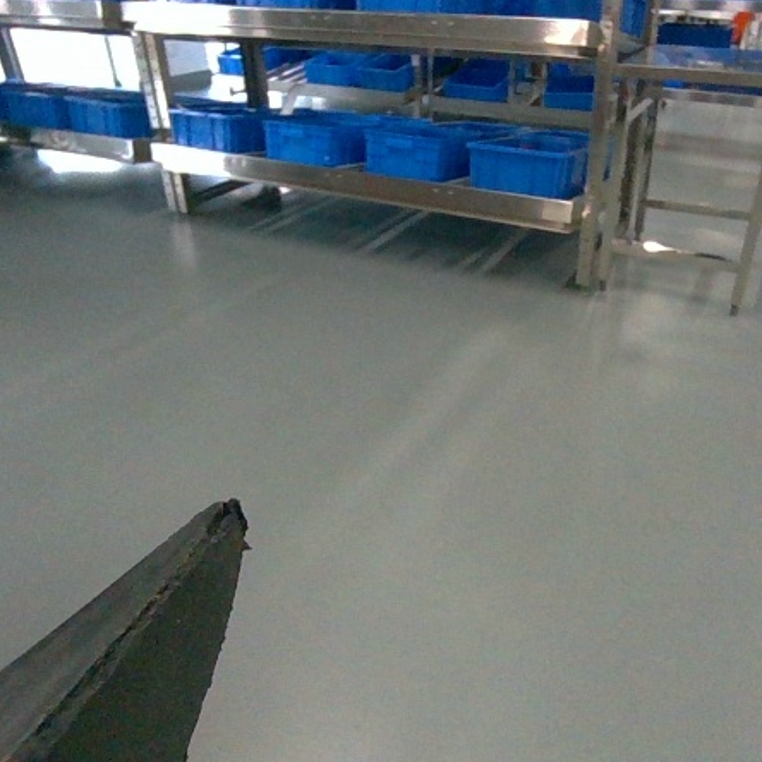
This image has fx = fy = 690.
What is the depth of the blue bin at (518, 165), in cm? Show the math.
Physical size ≈ 39.9 cm
Edge pixels: (471, 165), (586, 165)
Apparent size = 586 - 471 = 115 px
Depth = focal length · physical size / apparent size = 690 · 39.9 / 115 = 239.4 cm
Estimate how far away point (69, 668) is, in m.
0.07
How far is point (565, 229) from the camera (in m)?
2.32
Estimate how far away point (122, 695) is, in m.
0.07
